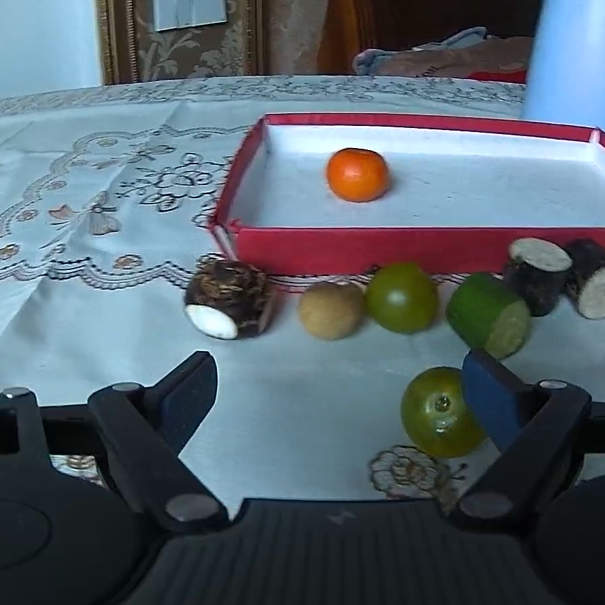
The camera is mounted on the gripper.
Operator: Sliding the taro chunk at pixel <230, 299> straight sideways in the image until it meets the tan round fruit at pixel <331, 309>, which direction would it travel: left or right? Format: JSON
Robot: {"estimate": "right"}
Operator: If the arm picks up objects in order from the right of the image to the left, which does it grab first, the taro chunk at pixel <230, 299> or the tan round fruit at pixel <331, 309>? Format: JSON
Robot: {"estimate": "the tan round fruit"}
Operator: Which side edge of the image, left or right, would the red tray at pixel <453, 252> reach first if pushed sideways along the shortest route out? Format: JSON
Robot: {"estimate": "right"}
